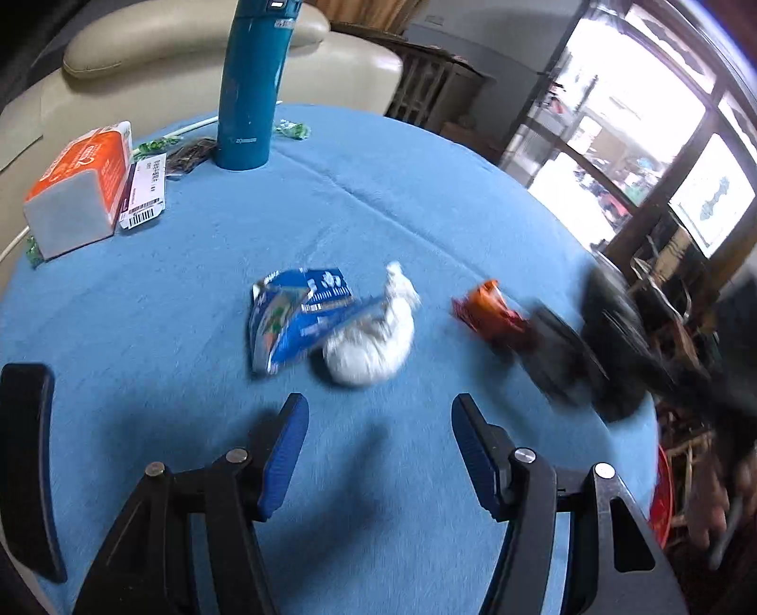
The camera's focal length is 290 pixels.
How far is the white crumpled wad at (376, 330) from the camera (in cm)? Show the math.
True size ≈ 3.3 cm
Edge pixels: (359, 316), (408, 356)
Size in pixels = √((408 − 359)² + (356 − 316)²) = 63 px
Depth = focal length × true size ÷ size in pixels = 290 × 3.3 ÷ 63 = 15.2 cm
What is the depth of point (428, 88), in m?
1.412
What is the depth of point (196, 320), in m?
0.155
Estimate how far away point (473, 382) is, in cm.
19.2
